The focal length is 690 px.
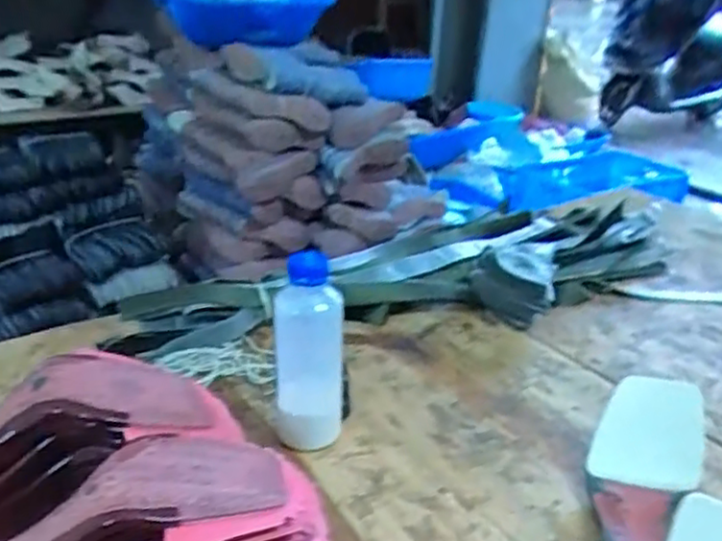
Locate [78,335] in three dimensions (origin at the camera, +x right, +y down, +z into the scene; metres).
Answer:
(-0.302, 0.069, 0.741)

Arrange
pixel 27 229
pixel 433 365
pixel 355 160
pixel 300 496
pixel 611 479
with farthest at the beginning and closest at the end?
pixel 355 160, pixel 27 229, pixel 433 365, pixel 611 479, pixel 300 496

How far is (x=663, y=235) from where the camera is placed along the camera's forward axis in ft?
3.696

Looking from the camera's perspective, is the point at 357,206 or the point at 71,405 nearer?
the point at 71,405

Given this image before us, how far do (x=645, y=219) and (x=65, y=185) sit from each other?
1476 millimetres

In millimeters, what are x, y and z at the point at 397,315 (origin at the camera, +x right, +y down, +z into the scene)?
(45, 54, 846)

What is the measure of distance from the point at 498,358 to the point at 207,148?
4.584ft

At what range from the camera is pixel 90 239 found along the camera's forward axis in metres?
1.765

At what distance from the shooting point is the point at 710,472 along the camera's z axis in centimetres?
61.5

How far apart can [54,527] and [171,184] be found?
212.4 centimetres

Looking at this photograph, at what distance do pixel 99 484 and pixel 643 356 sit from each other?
0.608 m

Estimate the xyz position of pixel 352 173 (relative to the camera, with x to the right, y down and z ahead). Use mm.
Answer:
(-24, -292, 2085)

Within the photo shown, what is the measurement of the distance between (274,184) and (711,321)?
1.235 metres

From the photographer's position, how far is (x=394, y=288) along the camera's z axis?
0.865 metres

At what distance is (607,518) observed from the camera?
54.5 centimetres

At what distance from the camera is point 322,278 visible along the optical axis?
559mm

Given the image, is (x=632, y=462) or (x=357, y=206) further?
(x=357, y=206)

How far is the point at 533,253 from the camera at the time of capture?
922 millimetres

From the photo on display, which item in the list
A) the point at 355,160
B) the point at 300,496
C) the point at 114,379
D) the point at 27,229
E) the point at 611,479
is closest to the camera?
the point at 300,496

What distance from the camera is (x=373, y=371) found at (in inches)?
28.95

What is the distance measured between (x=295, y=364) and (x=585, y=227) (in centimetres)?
65.9

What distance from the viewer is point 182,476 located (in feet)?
1.381

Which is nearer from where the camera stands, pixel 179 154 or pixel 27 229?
pixel 27 229
